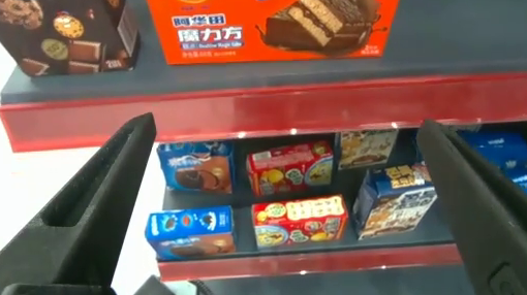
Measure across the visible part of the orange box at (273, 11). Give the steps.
True size ≈ 17.0 cm
Edge pixels: (151, 11), (395, 11)
Size in pixels = 395 - 151 = 244 px
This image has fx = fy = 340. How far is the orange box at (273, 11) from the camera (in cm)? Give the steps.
Distance = focal length * true size / size in pixels = 340 * 17.0 / 244 = 23.7 cm
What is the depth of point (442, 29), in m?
0.291
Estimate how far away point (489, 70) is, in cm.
26.4
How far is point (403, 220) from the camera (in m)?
0.557
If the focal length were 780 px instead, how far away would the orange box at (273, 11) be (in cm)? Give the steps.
Distance = focal length * true size / size in pixels = 780 * 17.0 / 244 = 54.3 cm
